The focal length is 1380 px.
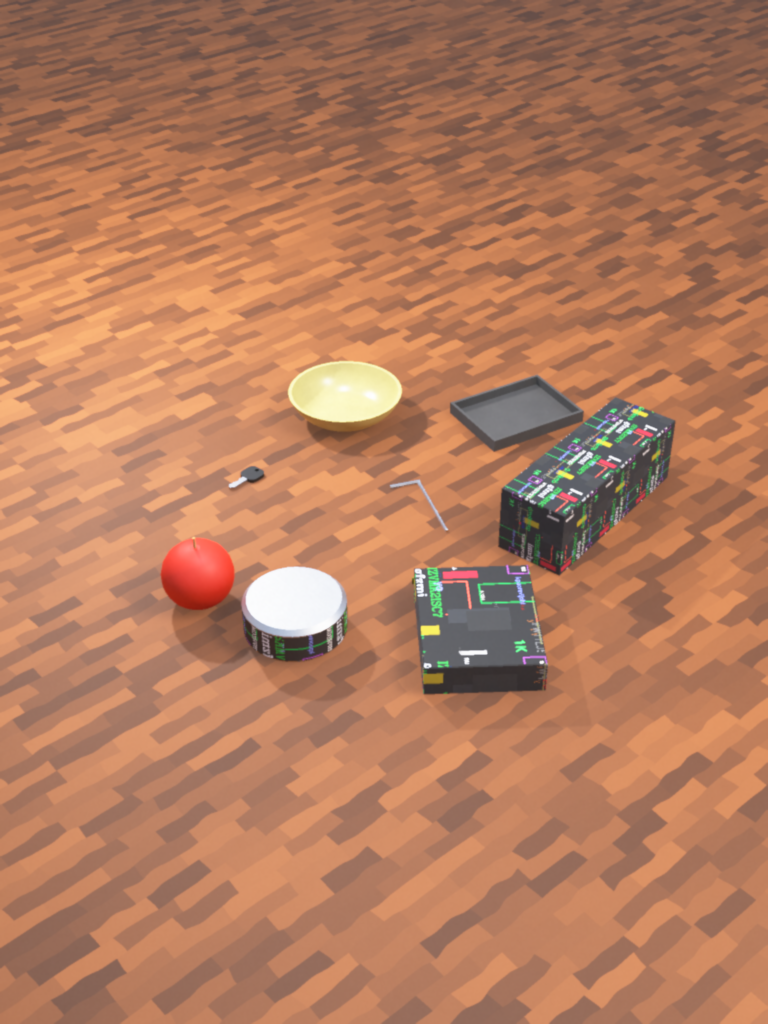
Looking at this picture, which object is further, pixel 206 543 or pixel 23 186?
pixel 23 186

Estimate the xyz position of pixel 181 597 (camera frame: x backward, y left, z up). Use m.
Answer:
(-1.129, 0.165, -0.070)

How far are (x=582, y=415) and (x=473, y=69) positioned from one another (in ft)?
3.311

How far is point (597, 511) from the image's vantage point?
1.201m

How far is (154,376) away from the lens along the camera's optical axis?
145.4cm

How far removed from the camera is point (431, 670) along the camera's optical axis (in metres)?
1.060

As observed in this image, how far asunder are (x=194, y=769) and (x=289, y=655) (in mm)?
128

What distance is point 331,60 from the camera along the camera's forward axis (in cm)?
222.1

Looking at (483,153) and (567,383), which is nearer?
(567,383)

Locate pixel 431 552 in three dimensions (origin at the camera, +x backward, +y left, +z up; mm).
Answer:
(-1217, -42, -36)

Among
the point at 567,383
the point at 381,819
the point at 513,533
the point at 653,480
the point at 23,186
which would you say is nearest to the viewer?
the point at 381,819

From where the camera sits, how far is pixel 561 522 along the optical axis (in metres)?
1.156

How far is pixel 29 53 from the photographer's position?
2254 mm

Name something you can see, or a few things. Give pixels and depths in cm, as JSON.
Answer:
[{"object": "bowl", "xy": [345, 395], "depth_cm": 141.3}, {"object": "hex key", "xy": [426, 496], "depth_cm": 127.8}]

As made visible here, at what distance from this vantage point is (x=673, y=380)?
1.442m

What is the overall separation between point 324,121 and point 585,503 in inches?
41.07

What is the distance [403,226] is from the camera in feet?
5.697

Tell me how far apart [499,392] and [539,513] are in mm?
273
